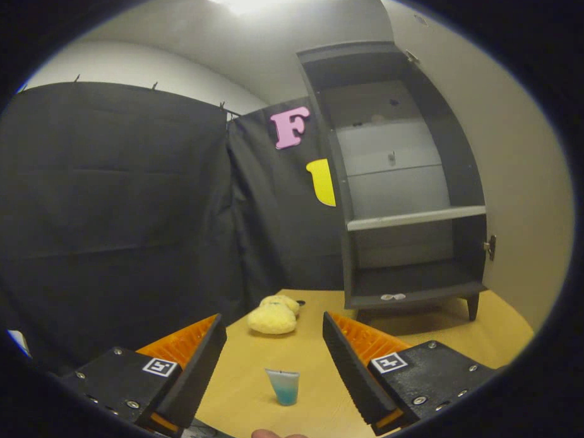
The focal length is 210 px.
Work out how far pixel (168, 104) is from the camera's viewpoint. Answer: Roughly 91.2 centimetres.
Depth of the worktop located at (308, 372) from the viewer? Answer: 29.8 centimetres, roughly.
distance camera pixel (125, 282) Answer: Its depth is about 58.5 centimetres.
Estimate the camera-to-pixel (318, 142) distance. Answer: Maybe 112.1 centimetres.
